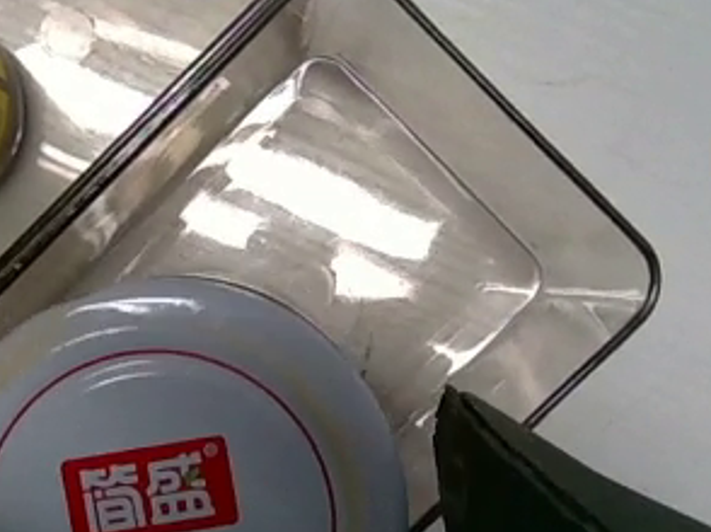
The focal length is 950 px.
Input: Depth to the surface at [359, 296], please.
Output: 21.4 cm
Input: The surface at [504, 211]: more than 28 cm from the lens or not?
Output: no
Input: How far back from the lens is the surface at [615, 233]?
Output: 16.1 cm
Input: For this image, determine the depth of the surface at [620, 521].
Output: 9.6 cm
